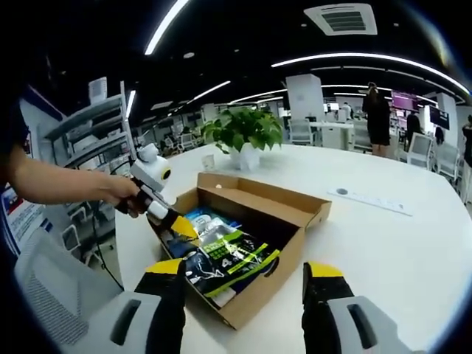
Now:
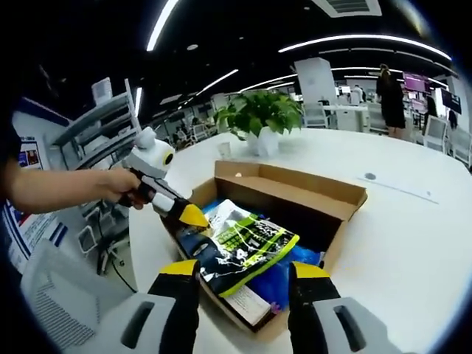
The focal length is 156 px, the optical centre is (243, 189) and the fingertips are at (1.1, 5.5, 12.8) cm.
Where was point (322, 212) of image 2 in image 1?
[284, 220]
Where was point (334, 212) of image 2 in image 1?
[294, 220]
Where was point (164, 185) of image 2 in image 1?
[160, 197]
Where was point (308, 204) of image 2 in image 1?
[274, 214]
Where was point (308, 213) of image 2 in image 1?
[273, 221]
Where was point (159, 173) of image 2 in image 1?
[157, 186]
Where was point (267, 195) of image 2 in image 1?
[242, 206]
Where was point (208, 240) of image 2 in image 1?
[196, 249]
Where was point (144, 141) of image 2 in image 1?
[147, 156]
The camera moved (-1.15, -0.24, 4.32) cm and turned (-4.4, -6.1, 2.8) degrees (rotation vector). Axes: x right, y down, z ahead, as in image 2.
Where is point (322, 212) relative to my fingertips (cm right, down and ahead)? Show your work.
Match in image 1: (284, 220)
Lens distortion: too large to triangulate
Depth ~ 17.3 cm
Right of the camera ~ 9.8 cm
Down from the camera ~ 2.8 cm
Offset = (right, down, depth) - fingertips = (9.8, 2.8, 17.3) - (1.1, 5.5, 12.8) = (8.7, -2.7, 4.5) cm
Would closing now pinch that exact spot? no
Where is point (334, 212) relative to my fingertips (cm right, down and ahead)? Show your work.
Match in image 1: (294, 220)
Lens distortion: too large to triangulate
Depth ~ 16.6 cm
Right of the camera ~ 11.1 cm
Down from the camera ~ 2.8 cm
Offset = (right, down, depth) - fingertips = (11.1, 2.8, 16.6) - (1.1, 5.5, 12.8) = (10.0, -2.7, 3.8) cm
Would closing now pinch that exact spot? no
